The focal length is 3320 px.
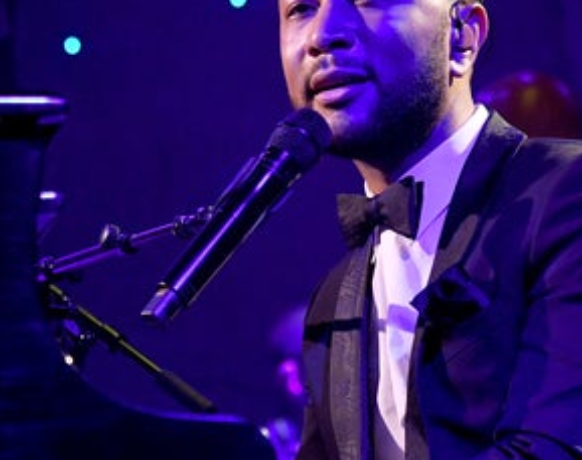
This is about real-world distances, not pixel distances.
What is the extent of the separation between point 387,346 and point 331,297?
75cm

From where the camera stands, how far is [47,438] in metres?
3.57

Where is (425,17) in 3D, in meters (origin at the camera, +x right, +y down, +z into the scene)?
(0.24, -0.37, 5.80)

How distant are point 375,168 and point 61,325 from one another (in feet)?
2.04

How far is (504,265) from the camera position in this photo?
4937 millimetres

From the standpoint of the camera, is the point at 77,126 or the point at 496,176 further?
the point at 77,126

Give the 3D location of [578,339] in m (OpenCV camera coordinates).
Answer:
(0.40, 0.15, 4.58)

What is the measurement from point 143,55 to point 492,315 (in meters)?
7.83

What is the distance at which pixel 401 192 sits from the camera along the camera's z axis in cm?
557

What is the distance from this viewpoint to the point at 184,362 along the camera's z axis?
40.9 ft

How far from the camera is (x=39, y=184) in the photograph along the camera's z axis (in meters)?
3.72

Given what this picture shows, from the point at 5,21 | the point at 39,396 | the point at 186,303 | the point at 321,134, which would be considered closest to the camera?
the point at 39,396

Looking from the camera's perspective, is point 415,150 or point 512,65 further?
point 512,65

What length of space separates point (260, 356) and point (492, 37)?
58.9 inches

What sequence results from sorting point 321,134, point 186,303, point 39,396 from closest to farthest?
point 39,396, point 186,303, point 321,134

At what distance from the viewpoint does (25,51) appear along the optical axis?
12.4 meters

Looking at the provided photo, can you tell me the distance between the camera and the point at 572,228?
4.77 metres

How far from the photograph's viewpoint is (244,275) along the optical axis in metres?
12.5

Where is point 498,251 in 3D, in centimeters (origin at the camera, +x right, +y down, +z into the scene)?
(31, 3, 498)

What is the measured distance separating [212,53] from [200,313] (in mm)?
1003

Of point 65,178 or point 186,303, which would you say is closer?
point 186,303

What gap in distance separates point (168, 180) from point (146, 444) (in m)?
8.94

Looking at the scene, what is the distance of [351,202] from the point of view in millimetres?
5772
